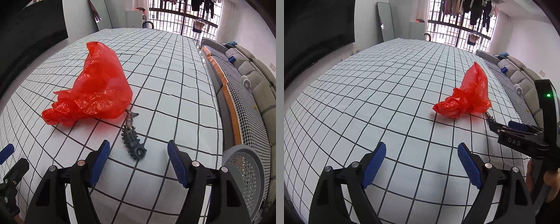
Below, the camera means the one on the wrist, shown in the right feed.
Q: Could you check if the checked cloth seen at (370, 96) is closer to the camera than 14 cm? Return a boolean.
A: false
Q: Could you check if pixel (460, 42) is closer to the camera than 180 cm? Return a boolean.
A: false
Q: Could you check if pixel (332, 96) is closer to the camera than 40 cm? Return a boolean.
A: true
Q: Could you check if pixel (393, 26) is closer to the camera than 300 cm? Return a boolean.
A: true
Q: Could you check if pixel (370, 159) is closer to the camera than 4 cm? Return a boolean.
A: false
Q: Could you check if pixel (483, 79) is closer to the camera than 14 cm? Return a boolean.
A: false
